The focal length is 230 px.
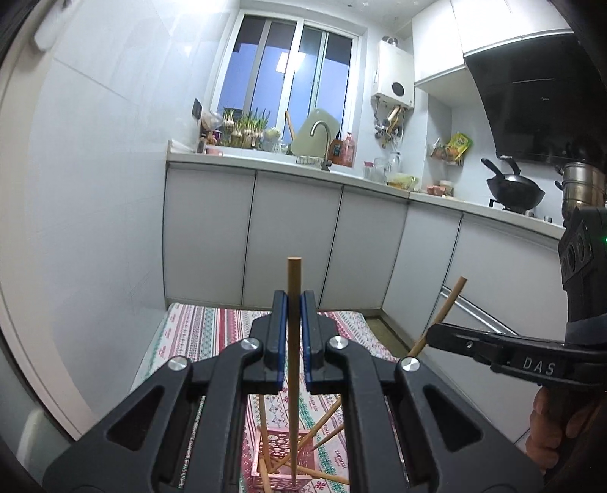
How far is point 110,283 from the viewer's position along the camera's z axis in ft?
1.554

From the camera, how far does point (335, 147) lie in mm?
1532

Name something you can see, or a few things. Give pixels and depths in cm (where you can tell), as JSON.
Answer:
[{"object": "wok", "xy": [516, 190]}, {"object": "sink tap", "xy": [327, 145], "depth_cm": 133.7}, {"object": "pink perforated holder", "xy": [283, 451]}, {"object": "steel pot", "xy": [582, 186]}, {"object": "wooden chopstick", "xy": [293, 281]}]

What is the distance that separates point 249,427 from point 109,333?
0.463 metres

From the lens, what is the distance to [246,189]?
0.925m

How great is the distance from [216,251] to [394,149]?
1511 millimetres

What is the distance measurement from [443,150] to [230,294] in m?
1.627

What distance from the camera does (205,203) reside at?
2.956ft

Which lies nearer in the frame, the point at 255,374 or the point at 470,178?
the point at 255,374

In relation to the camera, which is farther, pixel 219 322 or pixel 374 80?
pixel 374 80

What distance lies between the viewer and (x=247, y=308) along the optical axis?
106.9 cm

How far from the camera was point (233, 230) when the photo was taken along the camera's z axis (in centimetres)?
95.9

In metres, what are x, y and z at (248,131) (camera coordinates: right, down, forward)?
(-0.284, -0.687, 1.346)

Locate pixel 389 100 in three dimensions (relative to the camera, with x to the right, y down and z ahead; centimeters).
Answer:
(73.0, -105.7, 142.6)

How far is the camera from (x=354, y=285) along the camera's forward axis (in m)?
1.174

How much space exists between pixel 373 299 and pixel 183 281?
99.9cm

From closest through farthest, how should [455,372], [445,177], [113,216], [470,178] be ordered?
[113,216], [455,372], [470,178], [445,177]

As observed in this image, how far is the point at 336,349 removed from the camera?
2.89 inches
